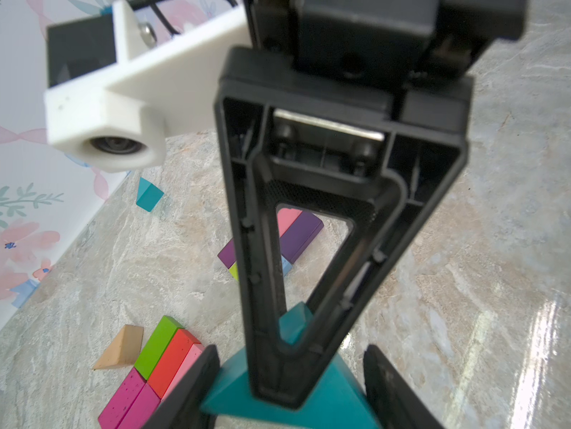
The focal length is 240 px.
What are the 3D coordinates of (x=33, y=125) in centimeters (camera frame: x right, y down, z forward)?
(-42.1, -13.9, 41.6)

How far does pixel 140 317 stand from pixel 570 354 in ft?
1.49

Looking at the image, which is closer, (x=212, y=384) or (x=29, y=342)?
(x=212, y=384)

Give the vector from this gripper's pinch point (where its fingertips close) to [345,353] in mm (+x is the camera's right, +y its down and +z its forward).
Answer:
(56, 76, 137)

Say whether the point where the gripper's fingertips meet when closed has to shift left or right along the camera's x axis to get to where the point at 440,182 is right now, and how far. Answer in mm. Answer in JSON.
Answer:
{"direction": "right", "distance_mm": 34}

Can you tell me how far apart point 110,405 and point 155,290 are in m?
0.13

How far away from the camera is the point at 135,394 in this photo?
0.893 ft

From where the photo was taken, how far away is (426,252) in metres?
0.25

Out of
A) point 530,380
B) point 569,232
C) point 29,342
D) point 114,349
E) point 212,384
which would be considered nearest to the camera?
point 212,384

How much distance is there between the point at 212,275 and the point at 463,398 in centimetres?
28.6

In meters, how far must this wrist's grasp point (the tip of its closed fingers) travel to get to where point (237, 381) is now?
0.03

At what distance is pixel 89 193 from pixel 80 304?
0.22 metres

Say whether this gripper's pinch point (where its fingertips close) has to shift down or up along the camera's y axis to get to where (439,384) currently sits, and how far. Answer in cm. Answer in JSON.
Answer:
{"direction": "down", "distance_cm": 8.3}

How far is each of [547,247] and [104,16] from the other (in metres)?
0.34

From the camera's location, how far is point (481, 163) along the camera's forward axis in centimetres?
26.7

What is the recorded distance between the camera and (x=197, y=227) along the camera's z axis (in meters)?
0.38

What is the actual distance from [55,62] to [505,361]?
32.6 centimetres

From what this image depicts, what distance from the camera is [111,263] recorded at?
40.7cm

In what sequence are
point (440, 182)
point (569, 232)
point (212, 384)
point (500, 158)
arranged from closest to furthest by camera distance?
point (440, 182) → point (212, 384) → point (569, 232) → point (500, 158)

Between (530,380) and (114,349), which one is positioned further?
(114,349)

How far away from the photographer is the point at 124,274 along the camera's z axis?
0.39 m

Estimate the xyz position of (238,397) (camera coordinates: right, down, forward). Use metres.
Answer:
(-0.014, 0.051, 0.071)

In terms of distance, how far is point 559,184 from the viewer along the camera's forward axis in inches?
9.08

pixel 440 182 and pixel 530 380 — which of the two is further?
pixel 530 380

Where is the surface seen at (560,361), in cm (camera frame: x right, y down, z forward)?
(21.5, 10.7, 17.7)

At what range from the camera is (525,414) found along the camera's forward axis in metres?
0.17

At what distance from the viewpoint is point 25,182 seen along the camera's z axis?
1.404 ft
